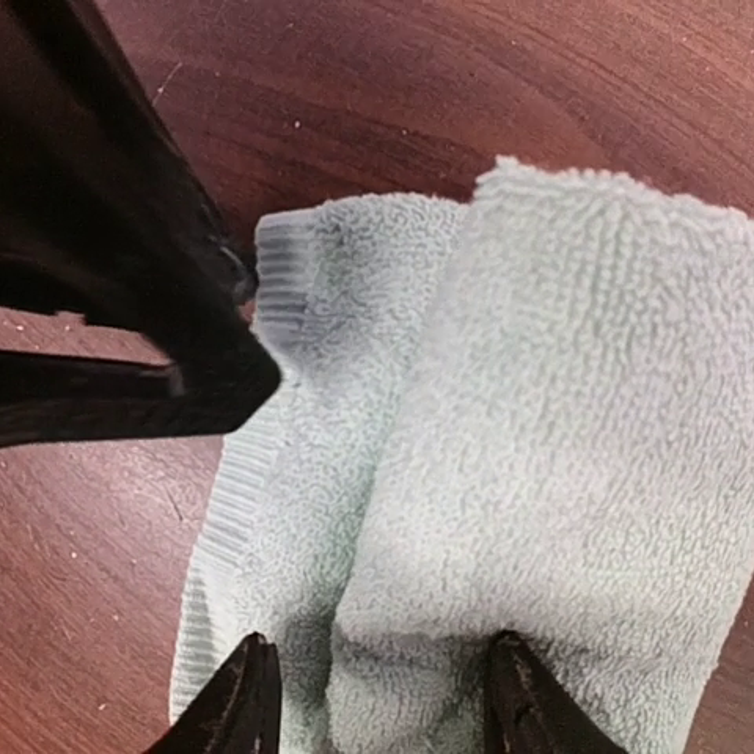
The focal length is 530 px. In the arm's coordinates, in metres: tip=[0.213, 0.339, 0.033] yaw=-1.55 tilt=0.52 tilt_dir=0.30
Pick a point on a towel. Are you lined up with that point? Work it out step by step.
Towel: pixel (523, 431)
Spot straight below the gripper: (380, 659)
Error right in the picture: about 0.026 m
Error up in the picture: about 0.043 m
Picture right, in the arm's axes = (cos(yaw), sin(yaw)) = (cos(-1.55), sin(-1.55)) = (0.021, -1.000)
Picture up, in the arm's axes = (-sin(yaw), cos(yaw)) = (1.000, 0.021)
Move = error right * picture right + error up * picture up = 0.026 * (0.021, -1.000) + 0.043 * (1.000, 0.021) = (0.044, -0.025) m
New position = tip + move = (0.213, 0.339) + (0.044, -0.025) = (0.257, 0.314) m
Length of the move = sqrt(0.044^2 + (-0.025)^2) = 0.051 m
Lined up (within 0.02 m)? 0.051 >= 0.02, so no
